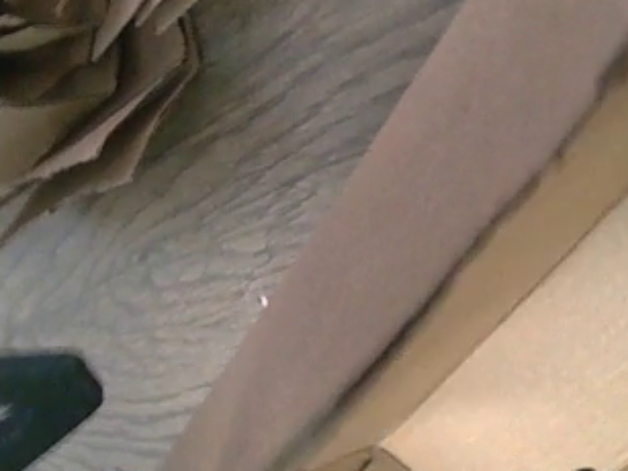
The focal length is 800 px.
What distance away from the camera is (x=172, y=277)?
361 mm

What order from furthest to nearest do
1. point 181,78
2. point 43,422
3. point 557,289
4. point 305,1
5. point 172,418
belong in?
point 172,418 → point 181,78 → point 305,1 → point 557,289 → point 43,422

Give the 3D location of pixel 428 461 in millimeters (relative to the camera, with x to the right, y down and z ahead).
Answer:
(37, 72, 254)

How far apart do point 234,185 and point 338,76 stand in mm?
73

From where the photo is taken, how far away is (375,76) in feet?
0.829

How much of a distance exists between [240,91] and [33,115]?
0.090 meters

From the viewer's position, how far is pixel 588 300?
0.205m

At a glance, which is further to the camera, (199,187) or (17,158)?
(17,158)

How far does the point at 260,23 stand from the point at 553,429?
17.3 centimetres

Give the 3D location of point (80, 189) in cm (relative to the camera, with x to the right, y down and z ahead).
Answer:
(-9.1, -1.8, 31.7)

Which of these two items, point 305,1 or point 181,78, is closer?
point 305,1

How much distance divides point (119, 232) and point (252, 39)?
140 mm

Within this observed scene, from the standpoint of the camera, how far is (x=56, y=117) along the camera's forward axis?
34.2cm

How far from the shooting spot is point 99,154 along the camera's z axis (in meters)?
0.290

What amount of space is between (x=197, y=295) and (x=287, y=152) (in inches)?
3.55

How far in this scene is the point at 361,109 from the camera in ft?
0.850

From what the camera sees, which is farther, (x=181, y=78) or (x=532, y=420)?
(x=181, y=78)

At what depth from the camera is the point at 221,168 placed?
0.323m

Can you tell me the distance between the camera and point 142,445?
404 millimetres

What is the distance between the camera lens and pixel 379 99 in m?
0.253

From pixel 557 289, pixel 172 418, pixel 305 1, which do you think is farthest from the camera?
pixel 172 418

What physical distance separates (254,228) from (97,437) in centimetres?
20.0

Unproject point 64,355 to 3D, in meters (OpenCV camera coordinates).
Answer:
(-0.053, 0.026, 0.173)
